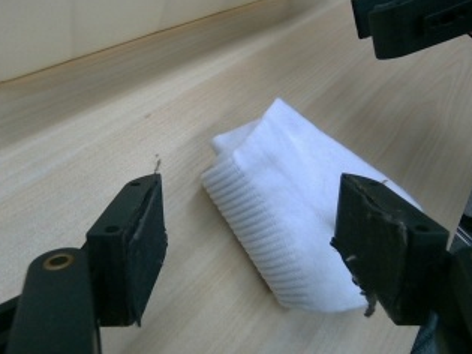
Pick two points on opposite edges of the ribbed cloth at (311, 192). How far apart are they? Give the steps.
Actual size: about 7.3 cm
Edge pixels: (256, 267), (344, 148)
Size in the image = sqrt((344 - 256)^2 + (267 - 148)^2) = 148 px
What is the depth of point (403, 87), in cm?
29.0
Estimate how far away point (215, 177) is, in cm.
15.0
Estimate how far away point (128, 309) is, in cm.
6.6
